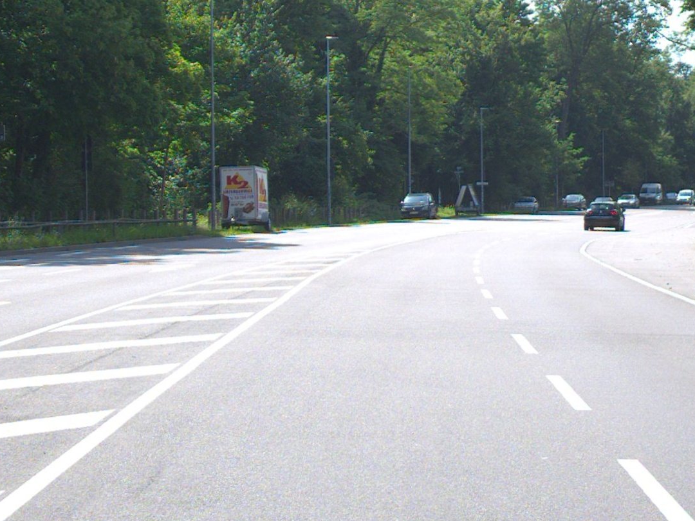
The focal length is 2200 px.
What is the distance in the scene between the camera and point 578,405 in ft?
53.4

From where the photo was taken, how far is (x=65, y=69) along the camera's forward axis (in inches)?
2691

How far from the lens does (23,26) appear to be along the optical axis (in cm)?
6929

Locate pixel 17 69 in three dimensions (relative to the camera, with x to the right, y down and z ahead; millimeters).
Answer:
(-10536, -6034, 70393)

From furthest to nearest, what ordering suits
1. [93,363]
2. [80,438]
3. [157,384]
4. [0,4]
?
[0,4], [93,363], [157,384], [80,438]

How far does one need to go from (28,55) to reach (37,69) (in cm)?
49

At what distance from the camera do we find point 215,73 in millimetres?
75885

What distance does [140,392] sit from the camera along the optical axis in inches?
650

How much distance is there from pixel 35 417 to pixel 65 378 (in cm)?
286

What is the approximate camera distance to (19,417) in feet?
48.0

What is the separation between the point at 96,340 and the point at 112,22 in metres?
48.1

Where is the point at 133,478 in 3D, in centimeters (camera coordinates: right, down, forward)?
(-113, 115, 1171)

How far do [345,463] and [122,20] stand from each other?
57289 mm

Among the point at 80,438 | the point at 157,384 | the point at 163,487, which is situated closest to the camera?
the point at 163,487

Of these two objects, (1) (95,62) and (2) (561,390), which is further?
(1) (95,62)

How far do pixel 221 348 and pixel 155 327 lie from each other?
3.34 m

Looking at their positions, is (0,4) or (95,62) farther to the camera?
(95,62)

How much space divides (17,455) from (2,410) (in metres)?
2.55

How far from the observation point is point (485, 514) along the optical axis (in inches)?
422

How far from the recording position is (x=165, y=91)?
74038 millimetres

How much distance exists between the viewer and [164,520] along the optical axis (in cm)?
1025

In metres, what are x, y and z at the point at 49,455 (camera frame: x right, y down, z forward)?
(-1.69, 1.10, 12.60)

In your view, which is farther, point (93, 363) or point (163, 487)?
point (93, 363)
